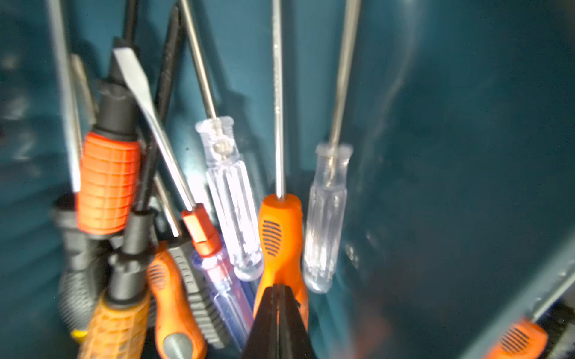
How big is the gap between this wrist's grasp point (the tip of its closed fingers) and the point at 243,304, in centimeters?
2.2

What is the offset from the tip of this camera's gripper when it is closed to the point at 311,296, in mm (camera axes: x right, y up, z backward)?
(17, -9, -17)

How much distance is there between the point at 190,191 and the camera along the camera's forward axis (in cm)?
9.5

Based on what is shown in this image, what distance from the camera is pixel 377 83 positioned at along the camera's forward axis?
0.258 feet

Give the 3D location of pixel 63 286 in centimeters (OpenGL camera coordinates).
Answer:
(-10.5, -4.7, -9.7)

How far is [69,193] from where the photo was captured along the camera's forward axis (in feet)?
0.304

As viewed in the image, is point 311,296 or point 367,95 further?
point 311,296

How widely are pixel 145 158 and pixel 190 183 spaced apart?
21 millimetres

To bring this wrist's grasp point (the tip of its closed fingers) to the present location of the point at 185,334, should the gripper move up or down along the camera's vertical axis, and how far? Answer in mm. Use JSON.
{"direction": "down", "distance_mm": 26}

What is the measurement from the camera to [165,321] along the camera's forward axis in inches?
4.16

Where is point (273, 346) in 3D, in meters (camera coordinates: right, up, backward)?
(-0.002, -0.048, -0.063)

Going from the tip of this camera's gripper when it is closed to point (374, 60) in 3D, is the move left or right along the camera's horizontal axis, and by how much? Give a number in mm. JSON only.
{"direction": "right", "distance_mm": 35}

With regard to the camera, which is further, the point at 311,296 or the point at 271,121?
the point at 311,296

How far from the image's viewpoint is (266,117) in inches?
3.32

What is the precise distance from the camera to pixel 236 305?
0.101 m

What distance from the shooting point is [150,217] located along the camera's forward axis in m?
0.089

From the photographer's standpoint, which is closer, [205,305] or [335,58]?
[335,58]

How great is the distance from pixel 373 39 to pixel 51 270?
0.174 m

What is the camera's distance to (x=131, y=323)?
95mm

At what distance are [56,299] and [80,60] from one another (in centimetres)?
11.0

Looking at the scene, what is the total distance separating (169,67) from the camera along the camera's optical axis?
74mm

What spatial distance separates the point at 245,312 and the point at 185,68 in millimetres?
110

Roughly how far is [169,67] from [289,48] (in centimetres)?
4.5

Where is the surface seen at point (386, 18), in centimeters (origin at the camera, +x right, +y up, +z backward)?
(3.7, 5.3, -6.9)
